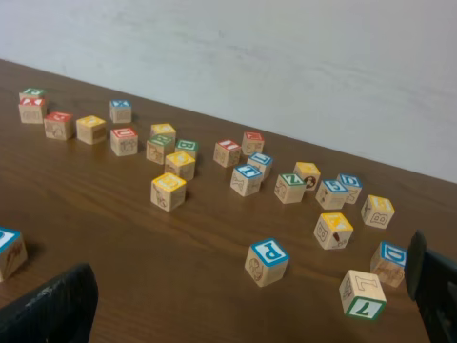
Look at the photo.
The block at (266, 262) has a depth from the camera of 0.285 m.
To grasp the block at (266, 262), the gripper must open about 0.041 m.
